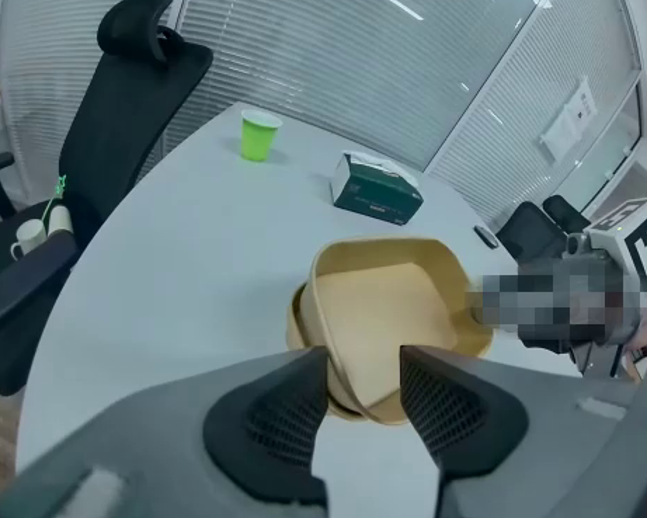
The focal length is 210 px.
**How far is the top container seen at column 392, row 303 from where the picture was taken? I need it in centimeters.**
In camera coordinates, the top container seen at column 392, row 303 has a depth of 15.2 centimeters.

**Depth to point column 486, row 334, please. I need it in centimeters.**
From where the picture was taken, point column 486, row 334 is about 13.8 centimeters away.

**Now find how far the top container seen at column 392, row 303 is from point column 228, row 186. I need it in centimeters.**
The distance from point column 228, row 186 to the top container seen at column 392, row 303 is 28.0 centimeters.

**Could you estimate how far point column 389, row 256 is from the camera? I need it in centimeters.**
Seen from the camera, point column 389, row 256 lies at a depth of 15.9 centimeters.

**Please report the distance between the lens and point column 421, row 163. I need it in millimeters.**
Relative to the camera, point column 421, row 163 sits at a depth of 803 millimeters.

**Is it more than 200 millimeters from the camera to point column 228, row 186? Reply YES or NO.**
YES

